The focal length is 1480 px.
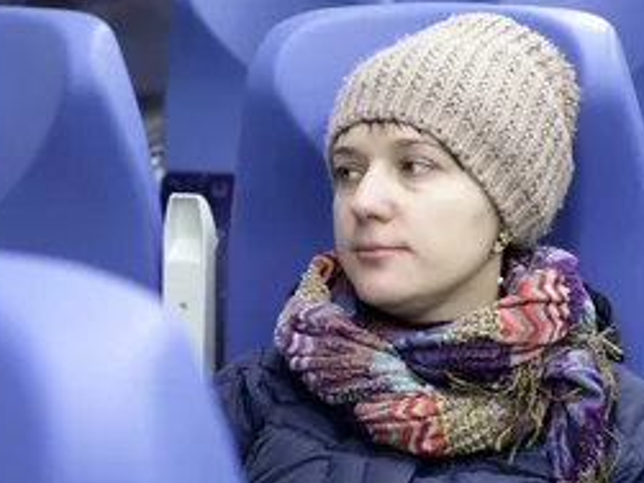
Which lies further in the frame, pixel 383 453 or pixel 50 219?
pixel 50 219

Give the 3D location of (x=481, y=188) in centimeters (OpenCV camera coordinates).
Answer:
(13, -4, 119)

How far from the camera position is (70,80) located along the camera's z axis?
1619mm

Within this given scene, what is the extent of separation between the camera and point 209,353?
143 centimetres

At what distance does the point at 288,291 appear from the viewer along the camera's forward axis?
1355mm

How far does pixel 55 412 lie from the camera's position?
0.47 m

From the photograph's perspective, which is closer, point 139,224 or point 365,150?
point 365,150

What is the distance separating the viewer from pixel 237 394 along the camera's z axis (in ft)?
4.01

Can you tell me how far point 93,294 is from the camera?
0.51 metres

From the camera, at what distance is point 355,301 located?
3.98 feet

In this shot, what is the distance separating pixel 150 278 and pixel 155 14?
1.87 m

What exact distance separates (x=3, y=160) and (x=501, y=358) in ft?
2.60

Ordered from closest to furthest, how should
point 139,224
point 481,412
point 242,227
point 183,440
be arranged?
point 183,440
point 481,412
point 242,227
point 139,224

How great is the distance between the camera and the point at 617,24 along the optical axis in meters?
2.12

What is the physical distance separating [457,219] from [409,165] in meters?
0.06

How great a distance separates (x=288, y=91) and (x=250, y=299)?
7.6 inches

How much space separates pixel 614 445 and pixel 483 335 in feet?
0.42

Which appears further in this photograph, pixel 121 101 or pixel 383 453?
pixel 121 101

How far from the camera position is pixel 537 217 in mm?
1219

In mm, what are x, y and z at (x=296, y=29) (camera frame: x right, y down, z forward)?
(-23, -197, 1393)

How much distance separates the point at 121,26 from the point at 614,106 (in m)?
2.02

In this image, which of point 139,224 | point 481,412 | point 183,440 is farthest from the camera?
point 139,224

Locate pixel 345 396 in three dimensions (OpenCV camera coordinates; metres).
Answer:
(0.02, 0.12, 1.12)
